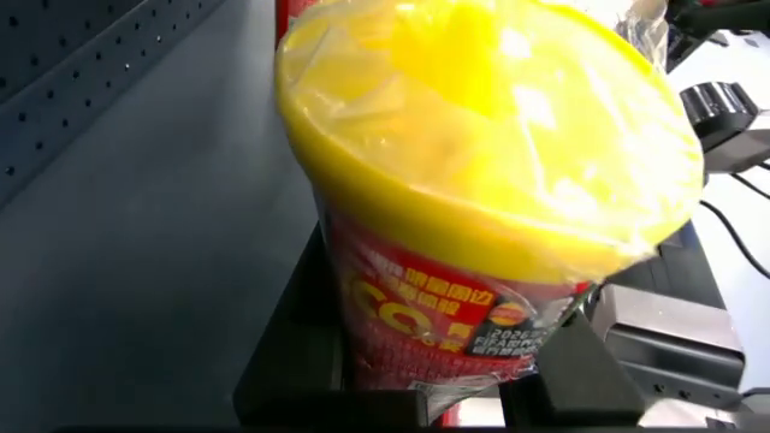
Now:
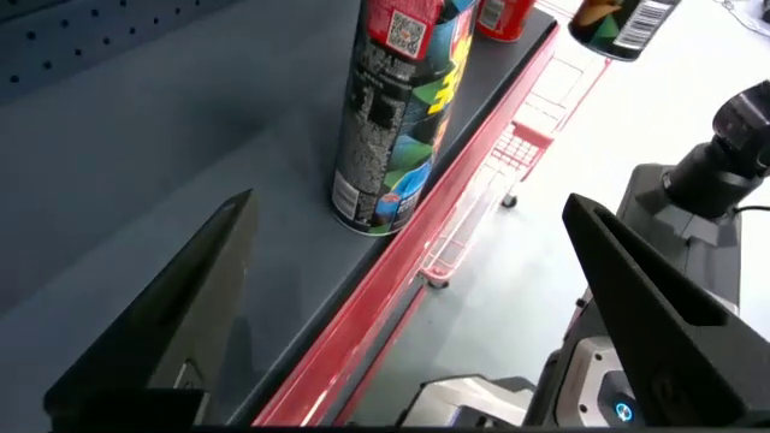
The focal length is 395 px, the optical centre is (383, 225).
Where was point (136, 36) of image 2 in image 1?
out of view
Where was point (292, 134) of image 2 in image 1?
[235, 355]
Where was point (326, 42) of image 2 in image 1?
[226, 168]
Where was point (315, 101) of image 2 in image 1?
[246, 279]
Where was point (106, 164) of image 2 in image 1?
out of view
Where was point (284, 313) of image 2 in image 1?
out of view
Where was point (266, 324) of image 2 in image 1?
out of view
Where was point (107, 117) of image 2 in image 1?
out of view
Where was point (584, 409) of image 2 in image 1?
out of view
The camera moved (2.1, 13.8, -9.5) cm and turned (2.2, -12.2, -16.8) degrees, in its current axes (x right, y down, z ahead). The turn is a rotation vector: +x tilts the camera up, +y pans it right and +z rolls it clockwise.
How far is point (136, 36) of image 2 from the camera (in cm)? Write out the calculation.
Match in image 1: out of view, so can't triangulate
Estimated depth ~ 35.4 cm
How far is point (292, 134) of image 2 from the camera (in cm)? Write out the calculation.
Match in image 1: (235, 355)
Lens distortion: small
Corrected for the turn = (235, 355) rotated by (-2.2, 12.2, 16.8) degrees = (292, 329)
Shift in y = 329 - 134 = 195 px
Pixels from centre = 329 - 225 = 104 px
Depth = (focal length * move down - pixels from centre * move ahead) / shift = (395 * 13.8 - 104 * (-9.5)) / 195 = (5451 - (-988)) / 195 = 6439 / 195 = 33.0 cm
